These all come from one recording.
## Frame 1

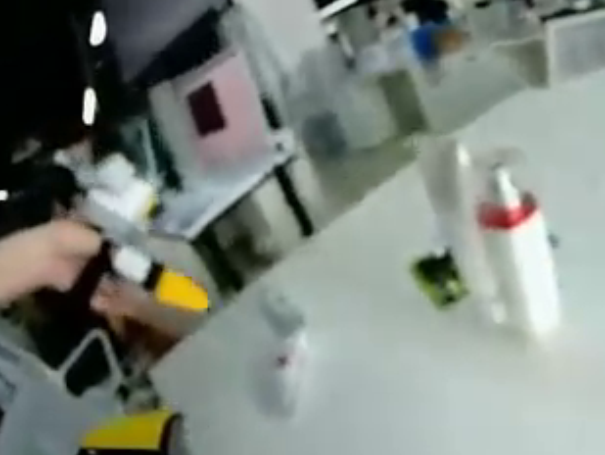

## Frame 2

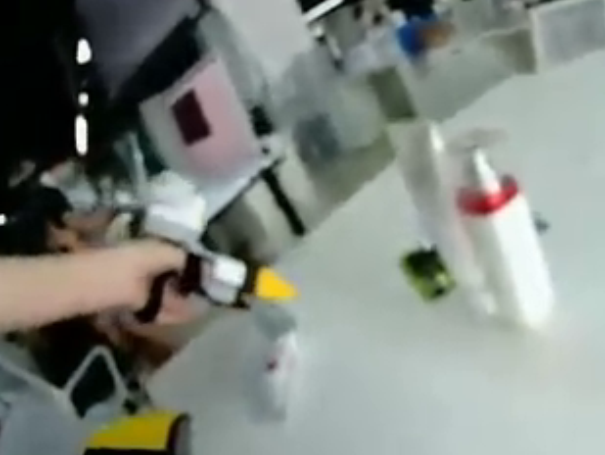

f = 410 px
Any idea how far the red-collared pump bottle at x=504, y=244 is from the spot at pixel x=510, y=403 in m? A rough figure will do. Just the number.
0.1
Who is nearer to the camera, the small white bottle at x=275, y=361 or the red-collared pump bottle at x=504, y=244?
red-collared pump bottle
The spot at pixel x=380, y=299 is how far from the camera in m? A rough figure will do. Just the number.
0.5
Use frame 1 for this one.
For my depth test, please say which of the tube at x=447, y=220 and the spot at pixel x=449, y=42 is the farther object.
spot at pixel x=449, y=42
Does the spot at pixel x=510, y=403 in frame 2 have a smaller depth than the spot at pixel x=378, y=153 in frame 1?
yes
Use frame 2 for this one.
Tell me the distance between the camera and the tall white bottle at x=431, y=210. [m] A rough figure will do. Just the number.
0.3
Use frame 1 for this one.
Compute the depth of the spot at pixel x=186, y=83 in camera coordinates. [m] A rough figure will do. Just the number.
0.9
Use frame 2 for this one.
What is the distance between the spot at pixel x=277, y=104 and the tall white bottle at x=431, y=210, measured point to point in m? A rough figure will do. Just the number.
4.3
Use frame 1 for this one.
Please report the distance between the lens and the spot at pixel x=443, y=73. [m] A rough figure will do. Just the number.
2.8
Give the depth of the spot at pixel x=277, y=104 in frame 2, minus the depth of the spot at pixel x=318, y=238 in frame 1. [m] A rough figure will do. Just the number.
3.7
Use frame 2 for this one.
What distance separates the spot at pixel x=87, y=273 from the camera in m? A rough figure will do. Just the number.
0.4
